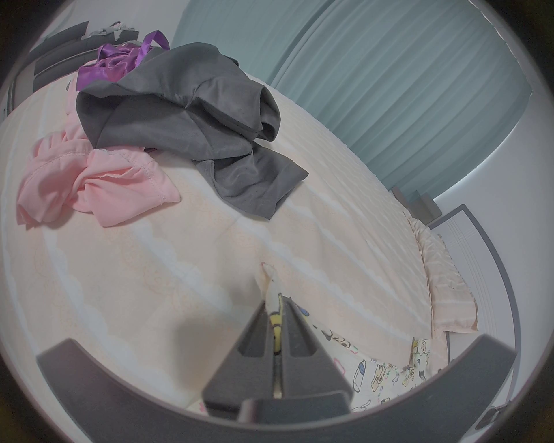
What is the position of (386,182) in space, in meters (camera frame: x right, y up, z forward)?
(0.997, 0.354, 1.136)

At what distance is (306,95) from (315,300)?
1355 millimetres

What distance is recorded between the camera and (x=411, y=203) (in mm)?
1122

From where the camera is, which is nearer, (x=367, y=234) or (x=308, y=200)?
(x=308, y=200)

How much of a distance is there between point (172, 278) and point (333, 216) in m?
0.242

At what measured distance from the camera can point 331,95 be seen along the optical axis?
34.79 inches

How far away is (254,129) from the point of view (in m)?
0.180

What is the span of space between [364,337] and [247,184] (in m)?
0.253

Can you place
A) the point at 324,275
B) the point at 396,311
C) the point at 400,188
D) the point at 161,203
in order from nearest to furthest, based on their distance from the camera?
the point at 161,203, the point at 324,275, the point at 396,311, the point at 400,188

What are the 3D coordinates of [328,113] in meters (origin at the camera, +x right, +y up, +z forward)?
(0.408, 0.852, 0.980)

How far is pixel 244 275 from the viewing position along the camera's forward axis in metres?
0.125

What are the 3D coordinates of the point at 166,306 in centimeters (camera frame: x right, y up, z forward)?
(-7.7, -6.0, 8.2)

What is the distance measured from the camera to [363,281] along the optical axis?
8.17 inches

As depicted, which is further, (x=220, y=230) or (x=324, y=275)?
(x=324, y=275)

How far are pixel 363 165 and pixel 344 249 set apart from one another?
78.9cm

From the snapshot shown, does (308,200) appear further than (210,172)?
Yes

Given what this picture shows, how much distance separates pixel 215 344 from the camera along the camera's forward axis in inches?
3.31

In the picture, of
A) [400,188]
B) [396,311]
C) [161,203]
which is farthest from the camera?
[400,188]

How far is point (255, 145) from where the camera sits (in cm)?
23.0

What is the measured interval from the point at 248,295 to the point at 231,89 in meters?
0.230

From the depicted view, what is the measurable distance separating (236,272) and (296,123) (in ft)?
1.819

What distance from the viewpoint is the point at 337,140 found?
0.764 meters

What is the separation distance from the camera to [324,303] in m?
0.150
